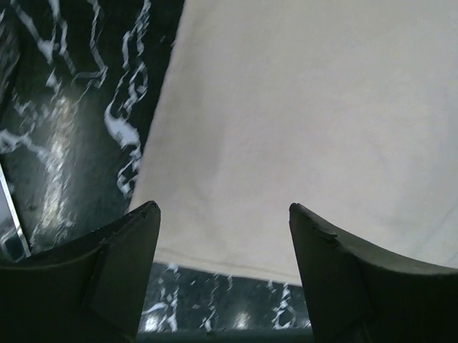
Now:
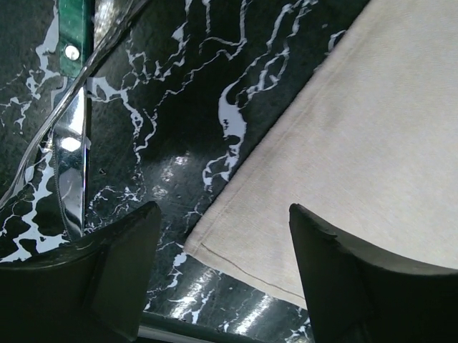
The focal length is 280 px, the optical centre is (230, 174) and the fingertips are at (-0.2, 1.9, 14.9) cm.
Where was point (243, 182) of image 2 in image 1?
[148, 172]
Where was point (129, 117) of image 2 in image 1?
[36, 156]
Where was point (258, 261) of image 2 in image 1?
[194, 242]
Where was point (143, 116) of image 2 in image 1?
[49, 151]
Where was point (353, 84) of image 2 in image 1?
[200, 65]
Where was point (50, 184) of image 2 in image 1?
out of view
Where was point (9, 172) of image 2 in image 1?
out of view
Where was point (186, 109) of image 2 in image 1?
[82, 135]
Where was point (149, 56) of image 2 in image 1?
[36, 102]
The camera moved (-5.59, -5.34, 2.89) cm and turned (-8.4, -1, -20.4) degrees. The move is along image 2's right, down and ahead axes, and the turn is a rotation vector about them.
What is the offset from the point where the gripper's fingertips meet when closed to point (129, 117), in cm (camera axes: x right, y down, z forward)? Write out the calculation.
Match in image 1: (36, 156)
Lens distortion: small
Corrected for the turn = (36, 156) rotated by (8.4, 1, 20.4) degrees = (62, 47)
Disparity in y = 47 - 117 = -70 px
Pixels from centre = 47 - 174 = -127 px
Depth = (focal length * move down - pixels from centre * move ahead) / disparity = (280 * (-5.34) - (-127) * 2.89) / (-70) = (-1495.2 - (-367.03)) / (-70) = -1128.17 / (-70) = 16.1 cm
Right of the camera = (x - centre x) * depth / focal length = (129 - 230) * 16.1 / 280 = -5.8 cm
Down from the camera = (y - centre y) * depth / focal length = (117 - 174) * 16.1 / 280 = -3.3 cm
From the fingertips = (right, down, depth) - fingertips = (-5.8, -3.3, 16.1) - (-0.2, 1.9, 14.9) = (-5.6, -5.2, 1.2) cm
Would the fingertips close on that exact spot? no
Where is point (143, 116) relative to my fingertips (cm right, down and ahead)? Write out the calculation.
Match in image 1: (49, 151)
Lens distortion: small
Corrected for the turn = (49, 151) rotated by (8.4, 1, 20.4) degrees = (76, 47)
Disparity in y = 47 - 116 = -69 px
Pixels from centre = 47 - 174 = -127 px
Depth = (focal length * move down - pixels from centre * move ahead) / disparity = (280 * (-5.34) - (-127) * 2.89) / (-69) = (-1495.2 - (-367.03)) / (-69) = -1128.17 / (-69) = 16.4 cm
Right of the camera = (x - centre x) * depth / focal length = (143 - 230) * 16.4 / 280 = -5.1 cm
Down from the camera = (y - centre y) * depth / focal length = (116 - 174) * 16.4 / 280 = -3.4 cm
From the fingertips = (right, down, depth) - fingertips = (-5.1, -3.4, 16.4) - (-0.2, 1.9, 14.9) = (-4.9, -5.3, 1.5) cm
Would the fingertips close on that exact spot? no
